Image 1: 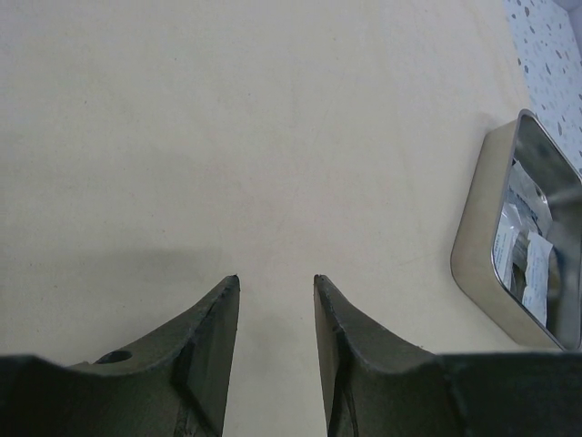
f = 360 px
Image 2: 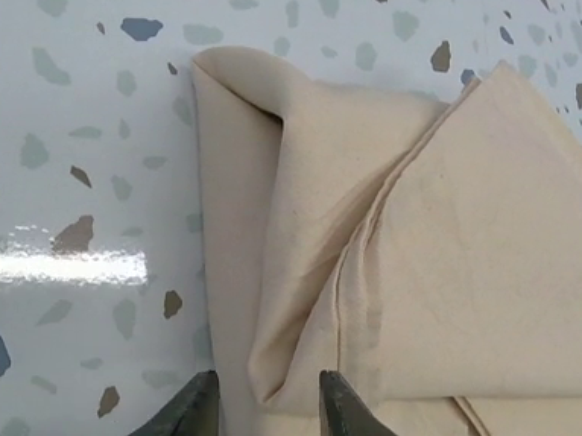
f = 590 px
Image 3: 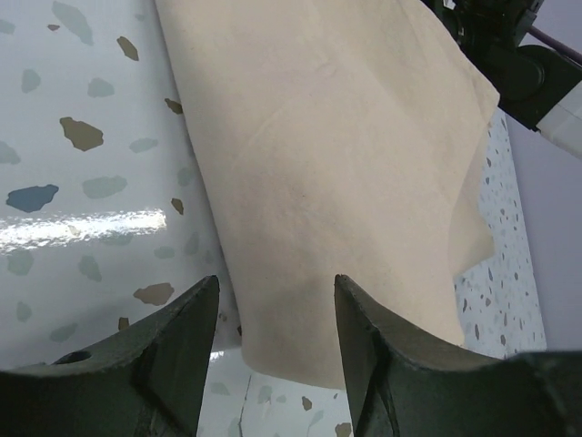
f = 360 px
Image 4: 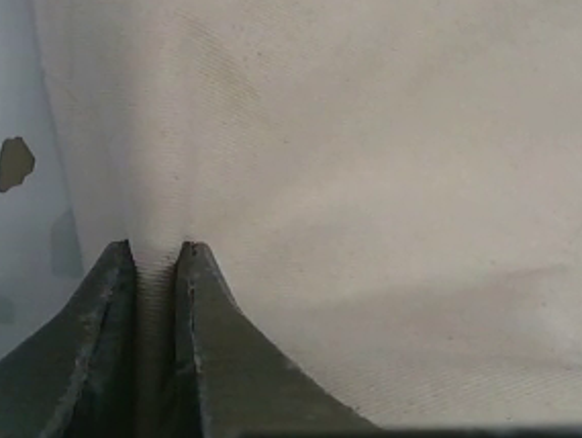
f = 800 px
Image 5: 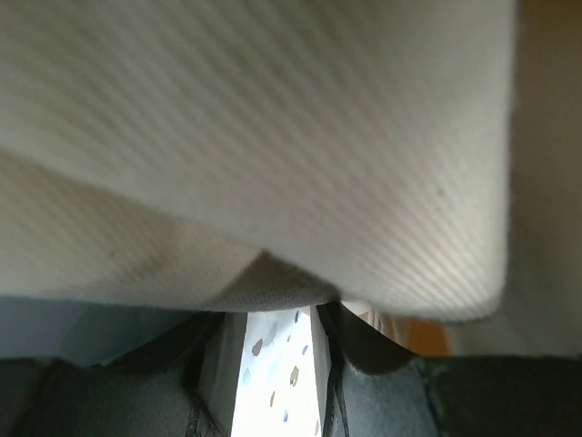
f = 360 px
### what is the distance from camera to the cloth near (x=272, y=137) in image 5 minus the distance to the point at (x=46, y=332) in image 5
-22mm.

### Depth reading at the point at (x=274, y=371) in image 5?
206mm.

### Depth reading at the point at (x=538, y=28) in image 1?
627mm.

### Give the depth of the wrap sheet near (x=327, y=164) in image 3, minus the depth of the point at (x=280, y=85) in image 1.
-76mm.

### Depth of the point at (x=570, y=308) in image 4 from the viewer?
238mm.

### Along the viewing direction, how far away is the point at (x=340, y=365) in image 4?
193mm.

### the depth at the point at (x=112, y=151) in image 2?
259mm.

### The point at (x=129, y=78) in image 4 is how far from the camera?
156mm.

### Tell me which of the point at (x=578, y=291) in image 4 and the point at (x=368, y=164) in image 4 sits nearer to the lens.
The point at (x=368, y=164) in image 4.

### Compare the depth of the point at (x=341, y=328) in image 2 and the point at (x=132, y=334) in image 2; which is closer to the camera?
The point at (x=341, y=328) in image 2.

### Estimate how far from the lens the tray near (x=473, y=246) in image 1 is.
319mm.

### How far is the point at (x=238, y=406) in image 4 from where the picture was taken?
80mm.

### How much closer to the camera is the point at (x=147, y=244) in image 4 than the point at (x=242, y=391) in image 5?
25mm.

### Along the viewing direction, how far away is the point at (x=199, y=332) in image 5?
86mm.

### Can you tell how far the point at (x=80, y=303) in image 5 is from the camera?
82mm.

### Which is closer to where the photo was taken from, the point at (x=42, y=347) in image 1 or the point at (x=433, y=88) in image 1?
The point at (x=42, y=347) in image 1.

